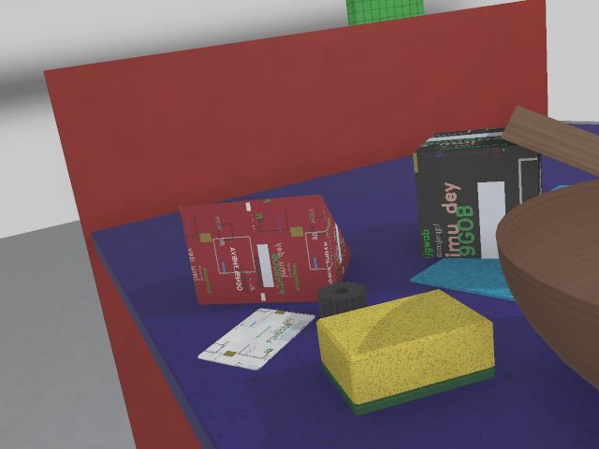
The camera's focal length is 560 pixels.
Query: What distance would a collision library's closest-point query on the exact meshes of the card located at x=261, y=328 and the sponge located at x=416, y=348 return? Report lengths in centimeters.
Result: ~4.2 centimetres
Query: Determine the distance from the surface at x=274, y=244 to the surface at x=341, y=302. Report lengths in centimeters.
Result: ~8.2 centimetres
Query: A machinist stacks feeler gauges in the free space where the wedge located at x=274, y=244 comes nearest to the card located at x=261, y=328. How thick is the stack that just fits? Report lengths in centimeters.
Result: ~1.3 centimetres
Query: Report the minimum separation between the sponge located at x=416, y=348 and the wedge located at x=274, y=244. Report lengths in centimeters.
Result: ~9.7 centimetres
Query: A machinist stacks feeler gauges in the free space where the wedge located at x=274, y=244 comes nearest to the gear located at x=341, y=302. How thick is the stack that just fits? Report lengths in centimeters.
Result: ~1.3 centimetres
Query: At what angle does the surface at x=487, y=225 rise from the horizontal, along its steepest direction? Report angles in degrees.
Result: ~90 degrees
